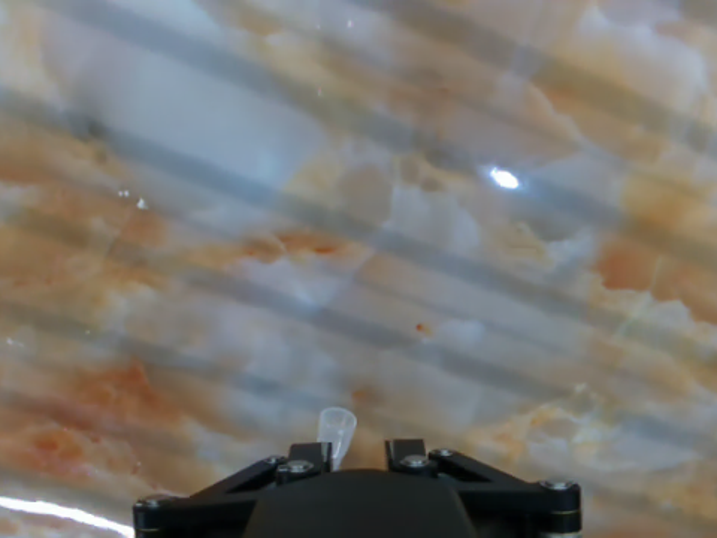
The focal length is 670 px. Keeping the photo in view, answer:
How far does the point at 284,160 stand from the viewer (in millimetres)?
252

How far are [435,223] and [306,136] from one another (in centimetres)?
6.0

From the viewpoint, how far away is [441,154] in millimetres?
253

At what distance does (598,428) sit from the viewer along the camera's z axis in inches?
11.87

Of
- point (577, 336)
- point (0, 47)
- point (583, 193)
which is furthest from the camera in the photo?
point (577, 336)

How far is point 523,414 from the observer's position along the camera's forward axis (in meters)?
0.297

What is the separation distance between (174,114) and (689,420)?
25.4cm

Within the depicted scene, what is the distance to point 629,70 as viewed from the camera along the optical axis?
24.4 cm

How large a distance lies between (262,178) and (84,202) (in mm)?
67

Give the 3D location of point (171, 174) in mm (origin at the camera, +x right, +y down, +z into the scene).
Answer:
(-70, -35, 252)

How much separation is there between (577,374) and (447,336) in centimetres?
6.0

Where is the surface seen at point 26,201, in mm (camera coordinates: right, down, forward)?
(-124, -25, 255)

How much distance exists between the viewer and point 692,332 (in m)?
0.285

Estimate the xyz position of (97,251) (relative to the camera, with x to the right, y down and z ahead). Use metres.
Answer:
(-0.101, -0.007, 0.263)

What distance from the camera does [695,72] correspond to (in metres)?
0.245

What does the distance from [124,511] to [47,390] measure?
69 millimetres

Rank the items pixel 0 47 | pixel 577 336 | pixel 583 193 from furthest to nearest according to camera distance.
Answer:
pixel 577 336, pixel 583 193, pixel 0 47

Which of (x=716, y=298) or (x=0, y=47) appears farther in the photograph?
(x=716, y=298)

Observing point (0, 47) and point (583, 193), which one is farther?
point (583, 193)

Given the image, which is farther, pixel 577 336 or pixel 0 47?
pixel 577 336

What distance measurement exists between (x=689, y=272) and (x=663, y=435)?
80 mm

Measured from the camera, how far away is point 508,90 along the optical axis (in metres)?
0.245

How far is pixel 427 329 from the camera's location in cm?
28.0
